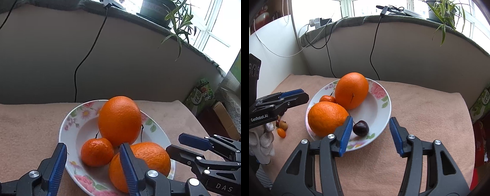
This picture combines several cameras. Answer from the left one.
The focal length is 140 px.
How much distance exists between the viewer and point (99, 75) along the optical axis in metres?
0.423

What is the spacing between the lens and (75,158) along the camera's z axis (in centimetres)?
15.6

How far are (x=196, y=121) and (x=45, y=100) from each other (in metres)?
0.468

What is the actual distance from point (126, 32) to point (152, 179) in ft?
1.279

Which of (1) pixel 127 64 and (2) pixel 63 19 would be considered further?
(1) pixel 127 64

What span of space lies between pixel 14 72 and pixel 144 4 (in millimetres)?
505

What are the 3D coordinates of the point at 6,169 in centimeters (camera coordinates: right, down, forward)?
(-13.5, 8.7, 11.6)

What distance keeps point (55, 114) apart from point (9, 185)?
18.8cm

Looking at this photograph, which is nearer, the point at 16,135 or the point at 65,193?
the point at 65,193

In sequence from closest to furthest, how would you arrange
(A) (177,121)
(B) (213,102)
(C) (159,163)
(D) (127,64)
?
(C) (159,163) → (A) (177,121) → (D) (127,64) → (B) (213,102)

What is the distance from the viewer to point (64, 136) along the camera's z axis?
16.5 centimetres

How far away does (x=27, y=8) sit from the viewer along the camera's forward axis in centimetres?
21.7

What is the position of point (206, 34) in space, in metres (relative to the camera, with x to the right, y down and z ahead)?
(1.280, -0.915, 1.660)

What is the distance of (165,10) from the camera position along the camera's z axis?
43.4 cm

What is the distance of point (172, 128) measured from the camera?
32.6 cm

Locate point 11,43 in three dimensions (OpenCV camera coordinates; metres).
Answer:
(-0.238, -0.131, 0.241)

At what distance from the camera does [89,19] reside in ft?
1.017

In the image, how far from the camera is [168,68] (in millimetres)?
569

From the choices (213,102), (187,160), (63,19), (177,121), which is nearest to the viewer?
(187,160)

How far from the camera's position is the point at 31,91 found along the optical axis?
337 millimetres

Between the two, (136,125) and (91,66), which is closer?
(136,125)

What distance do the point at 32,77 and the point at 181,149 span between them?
14.15 inches

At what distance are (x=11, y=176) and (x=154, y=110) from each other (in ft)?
1.084
